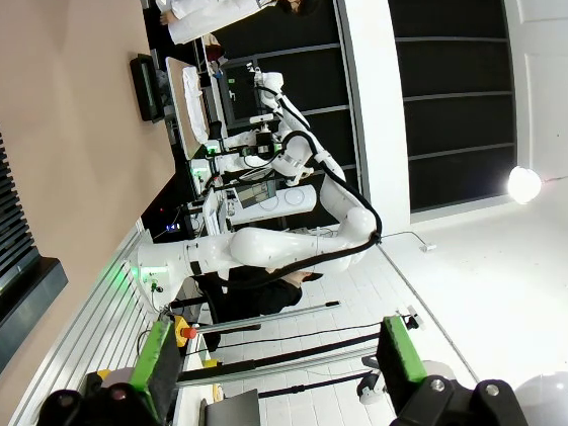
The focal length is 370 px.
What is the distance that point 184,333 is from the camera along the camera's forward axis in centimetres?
107.9

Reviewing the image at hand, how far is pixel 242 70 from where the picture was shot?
460.4 cm

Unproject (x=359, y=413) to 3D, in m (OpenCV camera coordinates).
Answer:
(0.639, 1.669, 2.707)

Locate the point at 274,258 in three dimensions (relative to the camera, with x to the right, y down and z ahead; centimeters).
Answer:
(-2.5, 12.7, 101.6)

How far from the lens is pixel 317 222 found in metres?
5.465

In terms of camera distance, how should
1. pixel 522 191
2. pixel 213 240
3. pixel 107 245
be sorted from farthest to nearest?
pixel 522 191, pixel 213 240, pixel 107 245

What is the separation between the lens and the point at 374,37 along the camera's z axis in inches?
165.96

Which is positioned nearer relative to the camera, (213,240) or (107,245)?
(107,245)

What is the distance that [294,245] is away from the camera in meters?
1.026

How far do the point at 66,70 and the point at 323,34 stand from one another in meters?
4.611

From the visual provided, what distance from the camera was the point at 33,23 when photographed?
0.376 metres

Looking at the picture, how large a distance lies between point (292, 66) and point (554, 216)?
14.604 ft

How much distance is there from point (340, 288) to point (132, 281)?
11.600ft

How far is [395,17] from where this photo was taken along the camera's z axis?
4.316 metres

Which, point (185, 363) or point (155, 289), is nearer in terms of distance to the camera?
point (155, 289)

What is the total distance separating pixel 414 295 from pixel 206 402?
313.8cm

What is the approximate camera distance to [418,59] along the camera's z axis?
4558 millimetres
